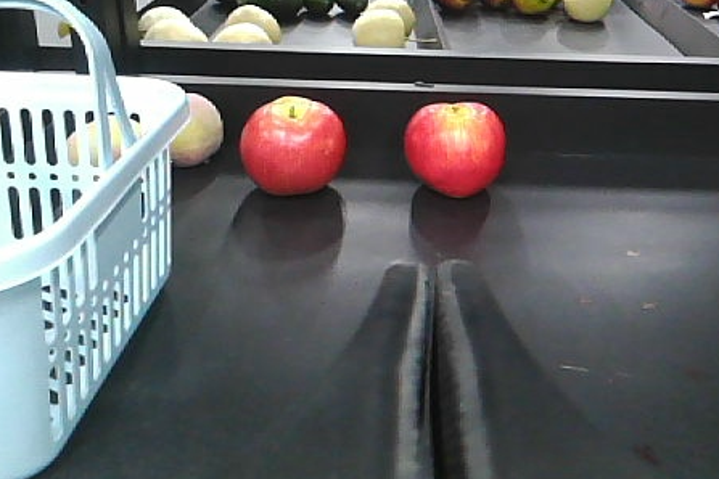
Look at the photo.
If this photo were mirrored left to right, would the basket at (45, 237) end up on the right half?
yes

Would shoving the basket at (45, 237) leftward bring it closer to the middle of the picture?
no

